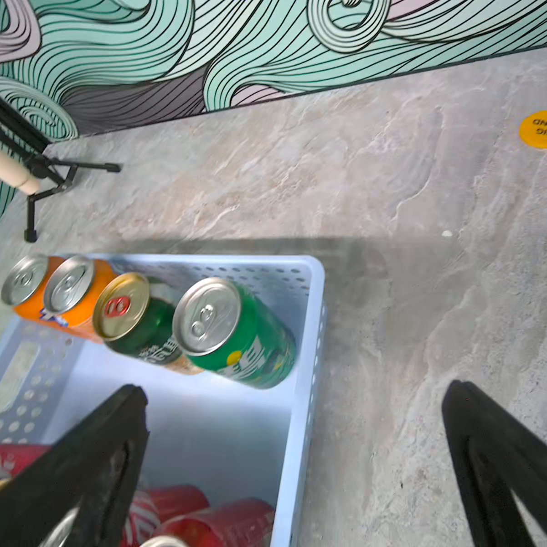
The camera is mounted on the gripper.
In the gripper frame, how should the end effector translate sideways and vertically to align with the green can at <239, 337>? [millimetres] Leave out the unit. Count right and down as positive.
-36, 45

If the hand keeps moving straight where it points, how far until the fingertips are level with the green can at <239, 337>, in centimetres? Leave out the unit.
10.7

